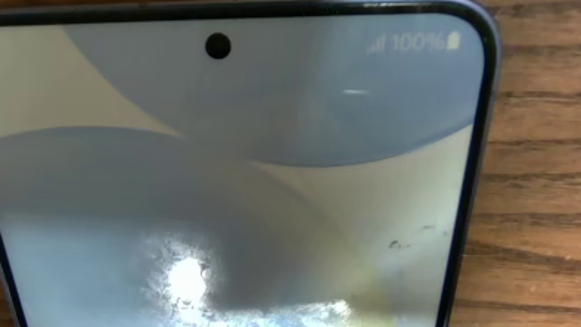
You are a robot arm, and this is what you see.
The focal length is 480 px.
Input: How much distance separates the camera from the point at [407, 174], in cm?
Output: 7.3 centimeters
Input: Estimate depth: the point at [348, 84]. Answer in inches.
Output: 2.6 inches
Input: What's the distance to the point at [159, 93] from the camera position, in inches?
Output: 2.5 inches
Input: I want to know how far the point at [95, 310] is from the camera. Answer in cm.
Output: 7.7 centimeters
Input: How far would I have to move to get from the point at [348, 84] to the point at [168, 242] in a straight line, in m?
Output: 0.036 meters
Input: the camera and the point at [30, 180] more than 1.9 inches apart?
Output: Yes
